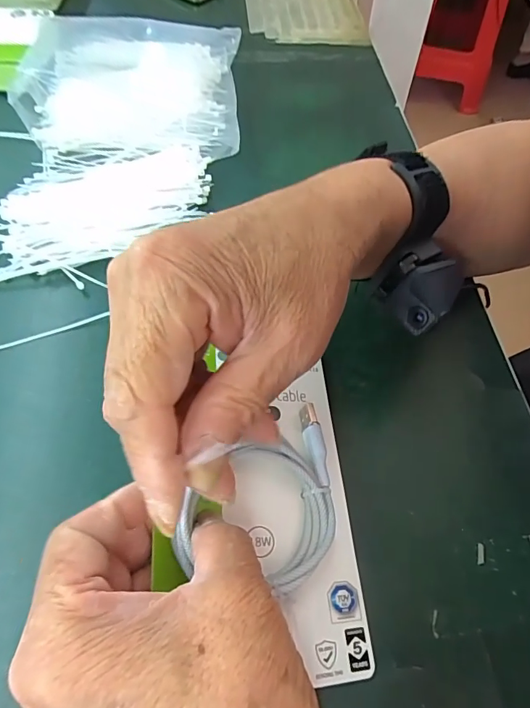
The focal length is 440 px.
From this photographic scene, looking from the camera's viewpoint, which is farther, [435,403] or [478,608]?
[435,403]

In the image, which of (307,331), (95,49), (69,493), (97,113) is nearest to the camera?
(307,331)

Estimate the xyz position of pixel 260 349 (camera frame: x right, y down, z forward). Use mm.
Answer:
(-1, -1, 158)

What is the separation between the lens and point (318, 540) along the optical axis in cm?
20.4

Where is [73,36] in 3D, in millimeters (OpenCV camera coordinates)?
(-173, -288, 441)

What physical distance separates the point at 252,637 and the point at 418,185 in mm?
206

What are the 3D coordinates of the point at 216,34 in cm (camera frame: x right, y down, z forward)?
(-4.3, -29.8, 44.6)

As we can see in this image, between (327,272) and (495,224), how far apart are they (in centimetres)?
17.3

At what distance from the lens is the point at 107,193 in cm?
34.6

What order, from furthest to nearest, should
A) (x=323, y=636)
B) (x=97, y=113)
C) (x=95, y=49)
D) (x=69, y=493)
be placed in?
(x=95, y=49)
(x=97, y=113)
(x=69, y=493)
(x=323, y=636)

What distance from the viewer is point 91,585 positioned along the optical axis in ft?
0.48

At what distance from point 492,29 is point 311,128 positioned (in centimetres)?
156.5

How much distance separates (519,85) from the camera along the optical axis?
1827 millimetres

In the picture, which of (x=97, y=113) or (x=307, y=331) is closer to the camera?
(x=307, y=331)

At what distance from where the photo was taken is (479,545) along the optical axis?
0.22 m

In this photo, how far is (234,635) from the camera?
13.3cm

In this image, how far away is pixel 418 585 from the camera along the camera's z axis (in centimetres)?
21.0

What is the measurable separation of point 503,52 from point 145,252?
208.6cm

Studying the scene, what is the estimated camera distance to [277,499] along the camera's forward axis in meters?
0.23

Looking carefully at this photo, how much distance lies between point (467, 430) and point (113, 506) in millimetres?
202

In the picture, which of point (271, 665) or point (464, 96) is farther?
point (464, 96)

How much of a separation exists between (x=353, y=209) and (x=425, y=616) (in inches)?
7.61

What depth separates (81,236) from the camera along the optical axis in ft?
1.07
